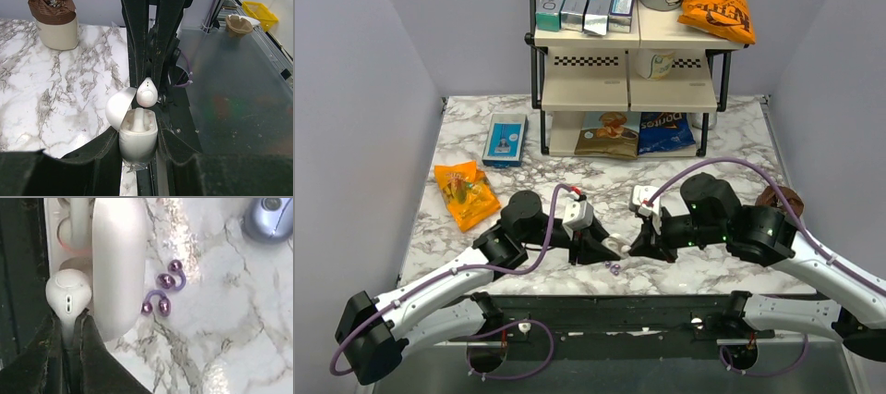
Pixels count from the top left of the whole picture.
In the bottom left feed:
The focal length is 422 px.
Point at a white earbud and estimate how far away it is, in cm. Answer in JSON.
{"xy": [69, 292], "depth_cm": 13.8}
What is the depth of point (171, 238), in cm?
41.4
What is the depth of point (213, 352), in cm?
39.4
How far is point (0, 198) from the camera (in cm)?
43.9
